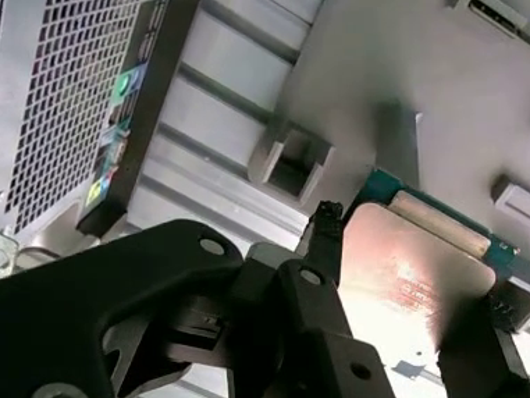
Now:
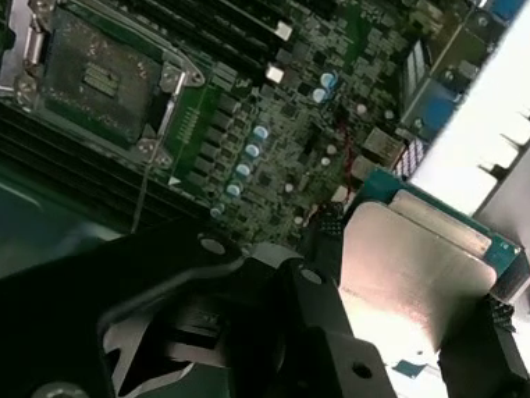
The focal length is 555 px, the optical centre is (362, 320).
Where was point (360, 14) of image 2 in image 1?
out of view
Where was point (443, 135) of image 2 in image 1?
out of view
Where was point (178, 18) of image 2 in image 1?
out of view
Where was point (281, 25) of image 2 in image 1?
out of view
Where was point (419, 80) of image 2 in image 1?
out of view
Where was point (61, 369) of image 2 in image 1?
on the gripper
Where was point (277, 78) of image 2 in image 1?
out of view
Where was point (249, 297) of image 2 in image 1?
on the gripper
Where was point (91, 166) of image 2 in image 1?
out of view
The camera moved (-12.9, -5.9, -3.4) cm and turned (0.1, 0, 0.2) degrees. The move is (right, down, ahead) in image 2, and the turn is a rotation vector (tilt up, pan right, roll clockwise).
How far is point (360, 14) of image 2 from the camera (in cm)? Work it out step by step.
Same point in image 1: out of view, so can't triangulate
Depth ≈ 28.6 cm
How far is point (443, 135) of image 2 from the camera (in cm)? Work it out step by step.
Same point in image 1: out of view, so can't triangulate
Depth ≈ 17.2 cm
